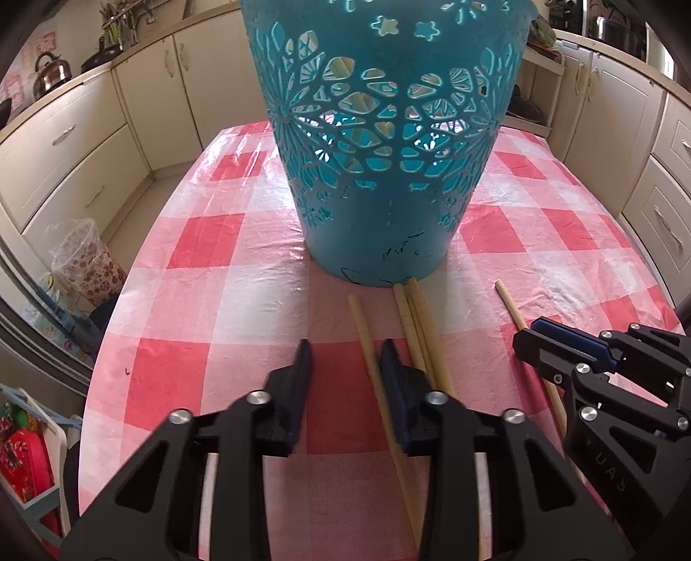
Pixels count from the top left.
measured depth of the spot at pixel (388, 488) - 88 mm
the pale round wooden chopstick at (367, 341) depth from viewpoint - 133 mm
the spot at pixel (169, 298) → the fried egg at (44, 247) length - fried egg not visible
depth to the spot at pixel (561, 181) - 238 mm
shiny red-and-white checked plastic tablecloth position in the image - (207, 250)
